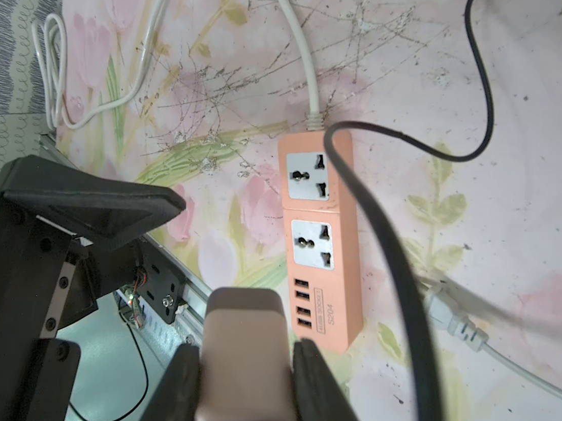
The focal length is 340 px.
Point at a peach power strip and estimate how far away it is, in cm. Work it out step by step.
Position in the image: (316, 197)
Endpoints: (314, 131), (328, 349)
Apparent size = sqrt((328 - 314)**2 + (349 - 131)**2) = 218 px
Physical size ~ 15.8 cm
Depth = focal length * physical size / apparent size = 340 * 15.8 / 218 = 24.6 cm
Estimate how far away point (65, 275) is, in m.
0.192
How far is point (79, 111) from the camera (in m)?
0.528
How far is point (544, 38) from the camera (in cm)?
19.1
